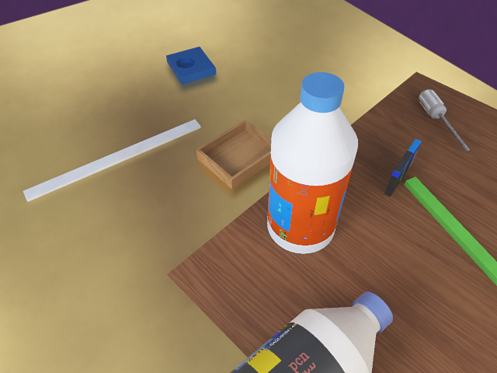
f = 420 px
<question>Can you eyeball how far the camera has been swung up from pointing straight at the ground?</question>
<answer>approx. 40°</answer>
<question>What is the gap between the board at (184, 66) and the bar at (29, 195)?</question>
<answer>approx. 80 mm</answer>
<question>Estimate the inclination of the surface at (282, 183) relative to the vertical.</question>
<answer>approx. 0°</answer>
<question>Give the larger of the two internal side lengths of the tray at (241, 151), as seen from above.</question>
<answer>approx. 69 mm</answer>
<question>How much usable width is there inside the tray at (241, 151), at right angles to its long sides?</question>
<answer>approx. 56 mm</answer>
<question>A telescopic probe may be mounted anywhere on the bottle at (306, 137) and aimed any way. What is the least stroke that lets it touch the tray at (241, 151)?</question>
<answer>approx. 49 mm</answer>
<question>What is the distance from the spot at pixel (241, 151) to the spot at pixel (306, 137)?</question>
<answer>approx. 192 mm</answer>
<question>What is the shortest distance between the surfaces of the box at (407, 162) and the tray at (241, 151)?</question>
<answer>approx. 124 mm</answer>
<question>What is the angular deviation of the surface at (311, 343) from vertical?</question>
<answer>approx. 78°</answer>
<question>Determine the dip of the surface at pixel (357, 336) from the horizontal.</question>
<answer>approx. 37°</answer>
